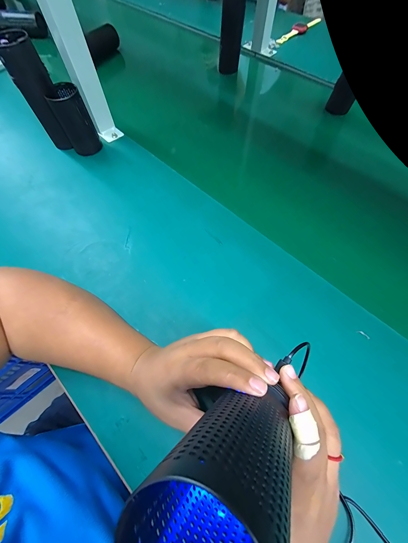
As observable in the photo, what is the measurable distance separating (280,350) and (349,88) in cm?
58.3

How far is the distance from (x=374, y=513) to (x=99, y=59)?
3.821 feet

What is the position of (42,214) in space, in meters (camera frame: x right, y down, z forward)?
(-0.280, -0.098, 0.393)

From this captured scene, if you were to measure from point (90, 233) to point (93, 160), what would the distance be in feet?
0.612

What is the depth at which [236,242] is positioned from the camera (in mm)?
359

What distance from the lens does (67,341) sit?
241 mm

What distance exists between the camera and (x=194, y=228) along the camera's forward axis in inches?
14.67

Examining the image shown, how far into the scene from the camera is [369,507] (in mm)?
360

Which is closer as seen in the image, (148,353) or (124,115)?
(148,353)

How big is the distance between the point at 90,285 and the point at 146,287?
0.084m

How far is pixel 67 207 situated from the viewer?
40.5 centimetres

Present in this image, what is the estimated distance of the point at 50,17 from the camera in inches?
13.41

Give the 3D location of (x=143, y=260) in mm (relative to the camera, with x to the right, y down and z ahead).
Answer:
(-95, -17, 354)

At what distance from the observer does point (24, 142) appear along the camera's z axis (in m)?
0.475

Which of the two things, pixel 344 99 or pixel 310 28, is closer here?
pixel 344 99

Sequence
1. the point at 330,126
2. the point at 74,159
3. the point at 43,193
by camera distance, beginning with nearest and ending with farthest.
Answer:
the point at 43,193, the point at 74,159, the point at 330,126

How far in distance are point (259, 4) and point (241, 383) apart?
87.9cm

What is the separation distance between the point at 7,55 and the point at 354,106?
26.00 inches

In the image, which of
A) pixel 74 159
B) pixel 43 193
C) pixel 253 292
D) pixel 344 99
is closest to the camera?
pixel 253 292

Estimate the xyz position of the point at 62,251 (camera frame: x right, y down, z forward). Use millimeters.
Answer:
(-223, -32, 357)

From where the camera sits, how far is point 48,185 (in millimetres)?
427

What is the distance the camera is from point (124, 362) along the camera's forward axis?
23.2cm

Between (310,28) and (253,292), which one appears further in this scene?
(310,28)
